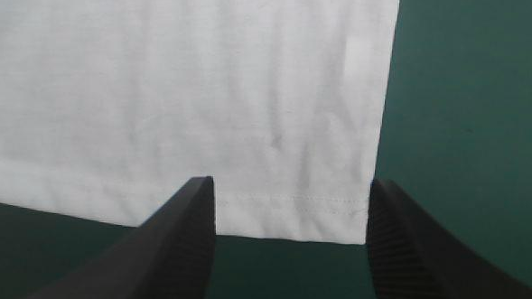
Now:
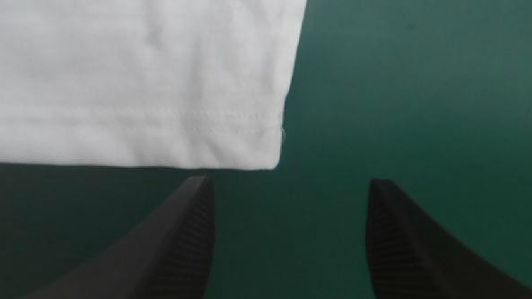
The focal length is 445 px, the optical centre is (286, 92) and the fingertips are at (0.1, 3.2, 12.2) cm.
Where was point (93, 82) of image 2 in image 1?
[237, 174]
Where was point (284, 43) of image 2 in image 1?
[368, 144]
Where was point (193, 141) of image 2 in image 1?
[303, 219]
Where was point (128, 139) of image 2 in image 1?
[259, 217]
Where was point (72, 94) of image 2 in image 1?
[223, 183]
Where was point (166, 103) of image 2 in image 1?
[284, 190]
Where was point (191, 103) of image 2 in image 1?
[301, 190]
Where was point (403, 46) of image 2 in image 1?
[463, 144]
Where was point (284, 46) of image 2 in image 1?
[367, 146]
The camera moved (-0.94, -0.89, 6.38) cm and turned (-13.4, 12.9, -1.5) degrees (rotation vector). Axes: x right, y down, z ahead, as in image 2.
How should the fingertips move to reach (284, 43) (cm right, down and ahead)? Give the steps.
Same point in image 1: (368, 144)
Lens distortion: small
Without the rotation = (368, 144) rotated by (13.4, -12.9, 1.5) degrees = (266, 40)
Shift in x = 266 − 284 = -18 px
Pixels from centre = 266 − 286 = -20 px
Depth = (focal length × move right − pixels from centre × move ahead) ÷ shift = (445 × (-0.94) − (-20) × 6.38) ÷ (-18) = (-418.3 − (-127.6)) ÷ (-18) = -290.7 ÷ (-18) = 16.1 cm
Right of the camera = (x − centre x) × depth ÷ focal length = (284 − 286) × 16.1 ÷ 445 = -0.1 cm
Down from the camera = (y − centre y) × depth ÷ focal length = (43 − 92) × 16.1 ÷ 445 = -1.8 cm
Offset = (right, down, depth) − fingertips = (-0.1, -1.8, 16.1) − (0.1, 3.2, 12.2) = (-0.2, -5.0, 3.9) cm
Would closing now pinch that exact spot? no
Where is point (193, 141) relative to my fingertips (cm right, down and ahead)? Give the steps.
Same point in image 1: (303, 219)
Lens distortion: small
Without the rotation = (303, 219) rotated by (13.4, -12.9, 1.5) degrees = (201, 112)
Shift in y = 112 − 141 = -29 px
Pixels from centre = 112 − 92 = 20 px
Depth = (focal length × move down − pixels from centre × move ahead) ÷ shift = (445 × (-0.89) − 20 × 6.38) ÷ (-29) = (-396.05 − 127.6) ÷ (-29) = -523.65 ÷ (-29) = 18.1 cm
Right of the camera = (x − centre x) × depth ÷ focal length = (193 − 286) × 18.1 ÷ 445 = -3.8 cm
Down from the camera = (y − centre y) × depth ÷ focal length = (141 − 92) × 18.1 ÷ 445 = 2.0 cm
Offset = (right, down, depth) − fingertips = (-3.8, 2.0, 18.1) − (0.1, 3.2, 12.2) = (-3.9, -1.2, 5.9) cm
Would closing now pinch that exact spot? no
